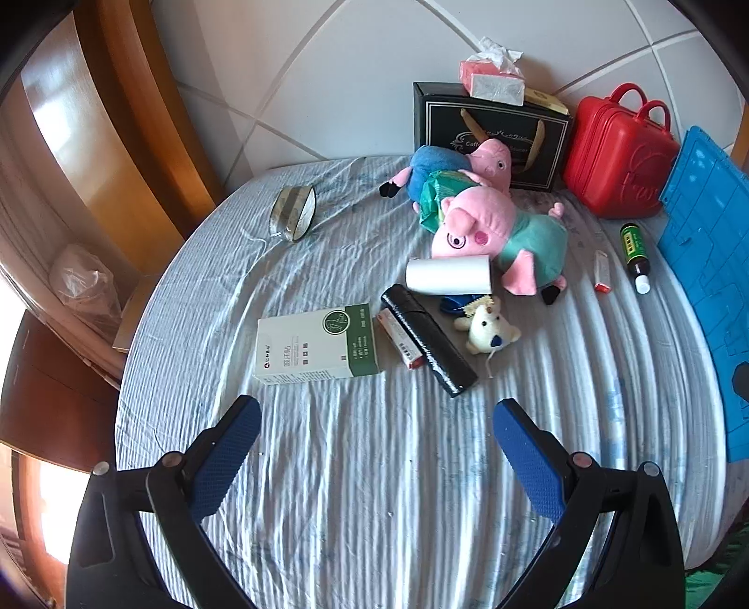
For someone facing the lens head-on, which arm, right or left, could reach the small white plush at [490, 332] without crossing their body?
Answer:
left
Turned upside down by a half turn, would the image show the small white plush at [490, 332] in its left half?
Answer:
yes
